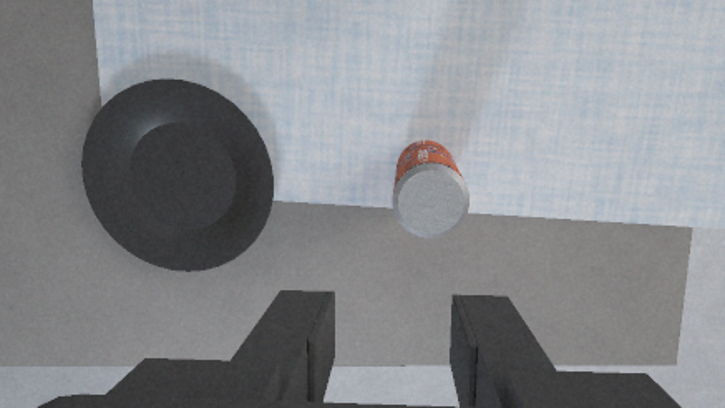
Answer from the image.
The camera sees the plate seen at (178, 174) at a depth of 19 inches.
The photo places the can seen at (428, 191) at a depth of 14 inches.
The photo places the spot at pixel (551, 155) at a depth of 18 inches.
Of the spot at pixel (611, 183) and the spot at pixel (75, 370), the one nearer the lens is the spot at pixel (611, 183).
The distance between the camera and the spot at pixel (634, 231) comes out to 19 inches.
